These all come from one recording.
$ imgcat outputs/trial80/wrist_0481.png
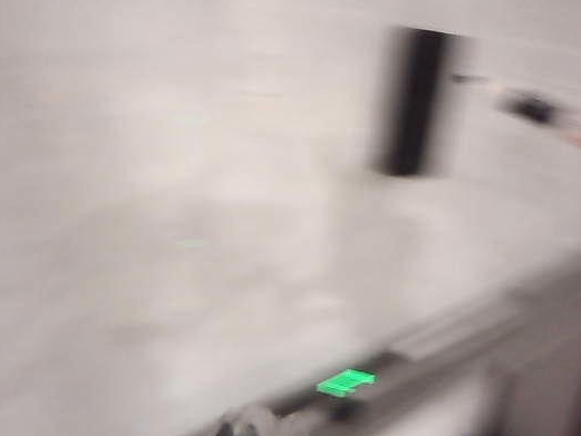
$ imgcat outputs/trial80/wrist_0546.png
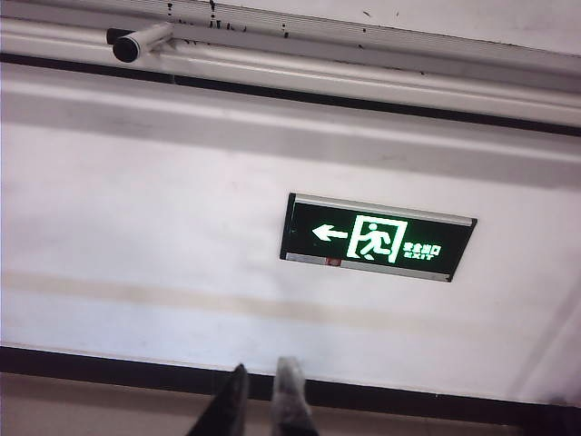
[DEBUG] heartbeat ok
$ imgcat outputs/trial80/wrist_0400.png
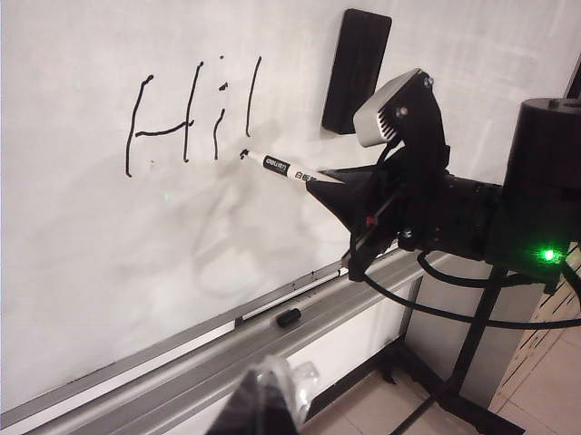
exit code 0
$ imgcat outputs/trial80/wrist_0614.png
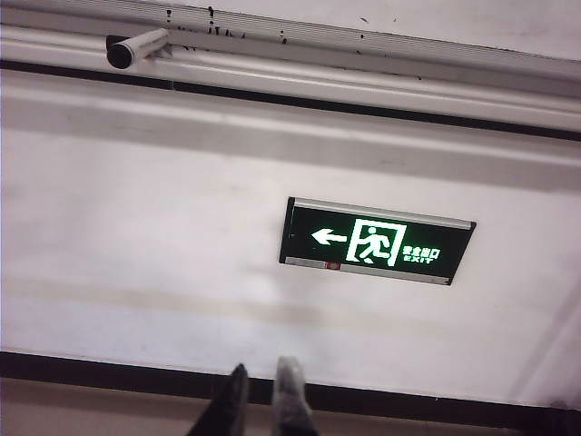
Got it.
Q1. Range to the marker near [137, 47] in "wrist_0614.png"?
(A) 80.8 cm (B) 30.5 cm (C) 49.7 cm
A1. (B)

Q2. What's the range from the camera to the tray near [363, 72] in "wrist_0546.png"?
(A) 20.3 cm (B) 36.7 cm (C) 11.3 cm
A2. (B)

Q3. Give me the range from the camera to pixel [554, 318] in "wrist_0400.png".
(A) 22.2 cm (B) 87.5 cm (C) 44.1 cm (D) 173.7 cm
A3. (D)

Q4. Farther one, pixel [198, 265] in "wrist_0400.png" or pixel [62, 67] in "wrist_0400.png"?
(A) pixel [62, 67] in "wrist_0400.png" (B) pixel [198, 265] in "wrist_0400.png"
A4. (B)

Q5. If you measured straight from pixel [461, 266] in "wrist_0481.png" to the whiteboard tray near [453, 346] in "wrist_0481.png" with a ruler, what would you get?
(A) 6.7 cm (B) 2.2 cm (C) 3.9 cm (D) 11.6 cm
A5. (D)

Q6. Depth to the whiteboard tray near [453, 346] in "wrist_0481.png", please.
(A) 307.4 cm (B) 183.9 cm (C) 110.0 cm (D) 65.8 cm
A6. (D)

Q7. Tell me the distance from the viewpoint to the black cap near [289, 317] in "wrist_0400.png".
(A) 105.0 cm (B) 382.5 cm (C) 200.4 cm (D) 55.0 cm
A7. (D)

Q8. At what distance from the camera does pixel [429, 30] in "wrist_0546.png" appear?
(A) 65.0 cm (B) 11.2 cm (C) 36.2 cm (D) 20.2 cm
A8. (C)

